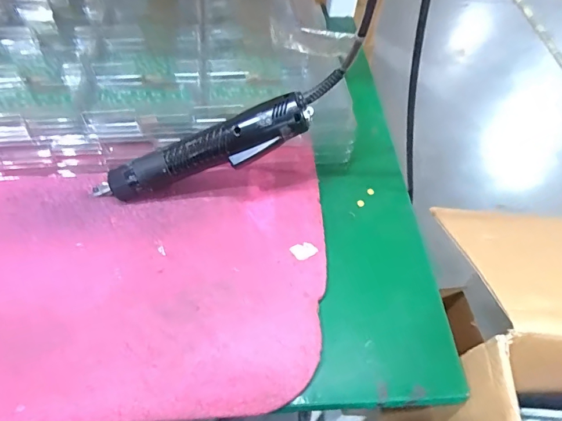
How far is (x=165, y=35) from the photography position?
0.524m

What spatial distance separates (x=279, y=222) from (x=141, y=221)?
133 mm

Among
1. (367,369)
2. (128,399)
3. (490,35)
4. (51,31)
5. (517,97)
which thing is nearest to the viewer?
(128,399)

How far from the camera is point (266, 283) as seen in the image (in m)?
0.373

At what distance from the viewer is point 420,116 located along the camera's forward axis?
178.0cm

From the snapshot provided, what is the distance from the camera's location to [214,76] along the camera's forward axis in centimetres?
45.9

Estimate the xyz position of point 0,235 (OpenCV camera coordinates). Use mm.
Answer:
(-258, 23, 383)

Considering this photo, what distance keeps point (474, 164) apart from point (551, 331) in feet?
5.755

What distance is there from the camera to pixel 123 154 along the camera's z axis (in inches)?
16.71

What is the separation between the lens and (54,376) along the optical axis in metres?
0.318

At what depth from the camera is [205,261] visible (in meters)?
0.381

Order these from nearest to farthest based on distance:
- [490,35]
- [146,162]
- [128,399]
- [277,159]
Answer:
[128,399] → [146,162] → [277,159] → [490,35]

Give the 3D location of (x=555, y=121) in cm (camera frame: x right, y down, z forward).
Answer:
(122.1, -39.7, 185.4)

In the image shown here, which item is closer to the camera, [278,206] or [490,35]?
[278,206]

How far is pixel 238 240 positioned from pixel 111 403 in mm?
168

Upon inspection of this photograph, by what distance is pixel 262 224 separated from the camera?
1.344 feet

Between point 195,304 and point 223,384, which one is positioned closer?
point 223,384

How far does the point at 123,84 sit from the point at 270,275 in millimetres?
263

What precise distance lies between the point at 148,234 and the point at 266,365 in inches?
6.39

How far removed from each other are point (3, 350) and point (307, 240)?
26.6 centimetres

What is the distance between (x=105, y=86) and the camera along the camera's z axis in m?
0.447

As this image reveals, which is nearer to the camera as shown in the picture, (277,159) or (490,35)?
(277,159)

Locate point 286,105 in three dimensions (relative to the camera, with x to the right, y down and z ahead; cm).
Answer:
(0.5, -9.3, 36.8)
